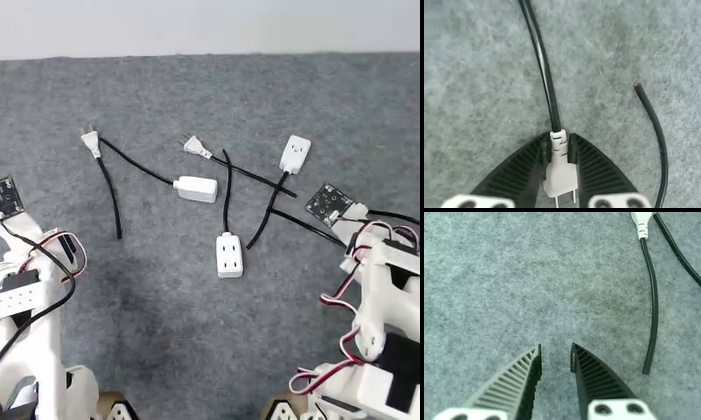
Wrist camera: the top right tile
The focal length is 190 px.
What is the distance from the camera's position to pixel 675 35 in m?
0.135

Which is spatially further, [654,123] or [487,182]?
[654,123]

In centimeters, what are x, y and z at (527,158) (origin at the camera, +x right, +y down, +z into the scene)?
(-2.0, 2.7, 9.8)

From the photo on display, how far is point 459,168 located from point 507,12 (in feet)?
0.276

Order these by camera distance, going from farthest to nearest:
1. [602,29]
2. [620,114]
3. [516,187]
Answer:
[620,114] → [602,29] → [516,187]

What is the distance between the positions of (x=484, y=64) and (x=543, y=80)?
0.030 m

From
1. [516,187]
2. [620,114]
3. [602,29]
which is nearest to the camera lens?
[516,187]

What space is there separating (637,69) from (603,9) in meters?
0.045

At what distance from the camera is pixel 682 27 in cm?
13.6

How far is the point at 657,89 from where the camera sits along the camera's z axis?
143 mm

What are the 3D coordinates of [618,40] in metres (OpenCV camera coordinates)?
(0.031, -0.039, 0.120)

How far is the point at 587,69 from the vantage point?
0.117m

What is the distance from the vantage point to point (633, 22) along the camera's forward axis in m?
0.120

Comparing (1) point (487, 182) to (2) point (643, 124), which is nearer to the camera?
(1) point (487, 182)

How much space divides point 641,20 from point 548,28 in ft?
0.198

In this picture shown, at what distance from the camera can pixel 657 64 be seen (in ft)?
0.448

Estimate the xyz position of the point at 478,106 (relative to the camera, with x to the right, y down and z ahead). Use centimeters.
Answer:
(-4.5, 0.1, 10.0)

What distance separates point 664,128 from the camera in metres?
0.158

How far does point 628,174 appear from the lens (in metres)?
0.157

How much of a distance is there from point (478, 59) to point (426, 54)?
0.021 m

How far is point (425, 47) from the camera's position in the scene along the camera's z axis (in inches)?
3.36

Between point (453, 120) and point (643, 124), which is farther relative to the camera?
point (643, 124)

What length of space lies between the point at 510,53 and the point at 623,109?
0.274 feet
